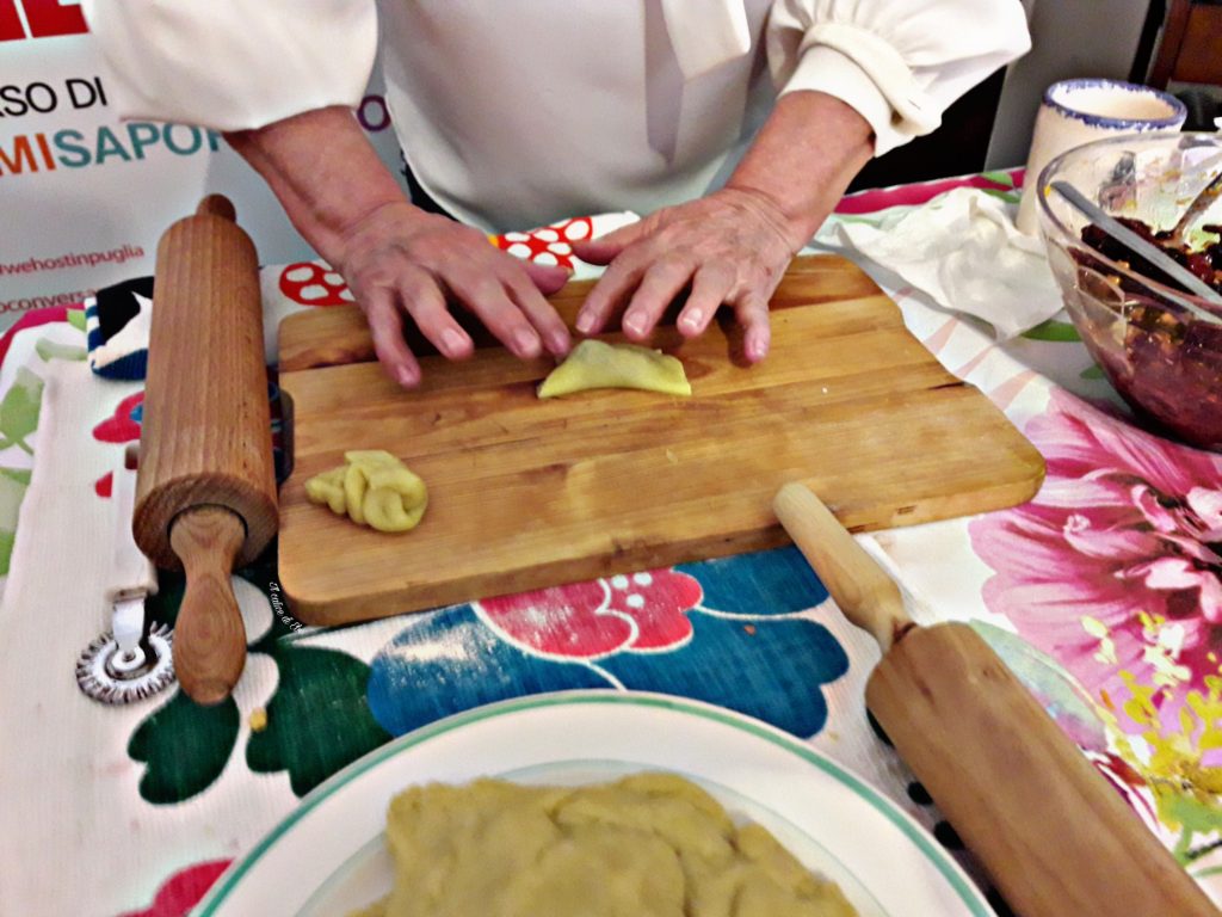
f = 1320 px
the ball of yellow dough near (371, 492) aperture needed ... 0.042 m.
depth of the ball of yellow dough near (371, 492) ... 0.716 m.
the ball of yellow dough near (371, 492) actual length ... 0.065 m.
